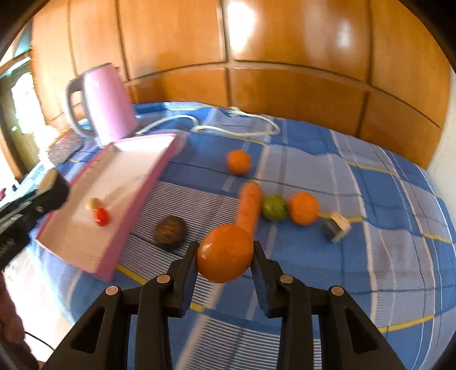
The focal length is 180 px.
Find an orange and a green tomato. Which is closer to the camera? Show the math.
Orange: at (225, 252), depth ≈ 9.6 cm
Green tomato: at (274, 210), depth ≈ 19.6 cm
Compare the depths: 9.6 < 19.6
Closer: orange
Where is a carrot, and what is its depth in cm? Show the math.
Location: (249, 210)
Endpoints: (238, 208), (260, 210)
Apparent size = √((260 - 238)² + (210 - 208)²) = 22 px
Real size ≈ 2.6 cm
Depth = focal length · real size / apparent size = 180 · 2.6 / 22 = 21.3 cm
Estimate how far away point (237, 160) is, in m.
0.261
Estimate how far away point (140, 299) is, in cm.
6.0
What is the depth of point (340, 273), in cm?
14.8
